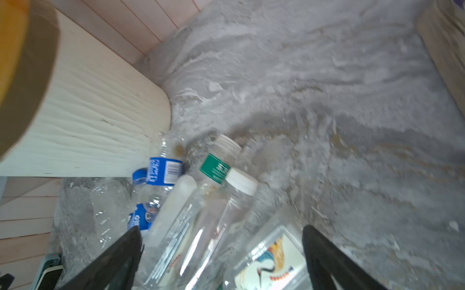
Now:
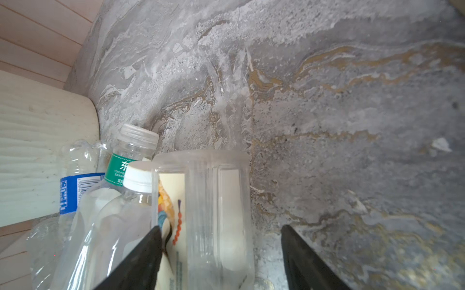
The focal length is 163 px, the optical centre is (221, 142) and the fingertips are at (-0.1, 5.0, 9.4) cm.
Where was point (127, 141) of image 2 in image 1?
[223, 148]
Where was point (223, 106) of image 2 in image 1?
[305, 149]
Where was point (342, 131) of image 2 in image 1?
[394, 197]
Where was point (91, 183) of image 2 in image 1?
[174, 167]
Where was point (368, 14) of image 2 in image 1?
[428, 134]
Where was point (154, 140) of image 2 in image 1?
[238, 152]
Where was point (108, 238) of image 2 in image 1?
[220, 217]
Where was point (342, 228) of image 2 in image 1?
[380, 256]
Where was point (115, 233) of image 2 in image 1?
[226, 216]
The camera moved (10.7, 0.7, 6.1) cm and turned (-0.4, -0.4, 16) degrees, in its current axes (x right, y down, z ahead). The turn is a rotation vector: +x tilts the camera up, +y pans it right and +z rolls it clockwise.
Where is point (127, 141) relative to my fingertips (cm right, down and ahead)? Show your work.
Match in image 1: (223, 148)
Lens distortion: small
Without the rotation = (223, 148) rotated by (0.4, 0.4, -16) degrees = (226, 146)
Parallax in x = 226 - 127 = 99 px
Pixels from centre = 226 - 221 = 5 px
Depth = (focal length * move right - pixels from centre * move ahead) / parallax = (163 * 10.7 - 5 * 6.1) / 99 = (1744.1 - 30.5) / 99 = 1713.6 / 99 = 17.3 cm
Right of the camera = (x - centre x) * depth / focal length = (127 - 221) * 17.3 / 163 = -10.0 cm
Down from the camera = (y - centre y) * depth / focal length = (141 - 142) * 17.3 / 163 = -0.1 cm
From the fingertips = (right, down, depth) - fingertips = (-10.0, -0.1, 17.3) - (-0.1, 5.0, 9.4) = (-9.9, -5.1, 7.9) cm
Between the fingers? no
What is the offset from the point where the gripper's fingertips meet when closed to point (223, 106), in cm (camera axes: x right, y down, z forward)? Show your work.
Match in image 1: (305, 149)
Lens distortion: small
Without the rotation = (305, 149) rotated by (0.4, 0.4, -16) degrees = (305, 124)
Parallax in x = 305 - 223 = 82 px
Pixels from centre = 305 - 221 = 84 px
Depth = (focal length * move right - pixels from centre * move ahead) / parallax = (163 * 10.7 - 84 * 6.1) / 82 = (1744.1 - 512.4) / 82 = 1231.7 / 82 = 15.0 cm
Right of the camera ≈ 0.2 cm
Down from the camera ≈ -3.1 cm
From the fingertips = (right, down, depth) - fingertips = (0.2, -3.1, 15.0) - (-0.1, 5.0, 9.4) = (0.3, -8.1, 5.6) cm
Between the fingers? no
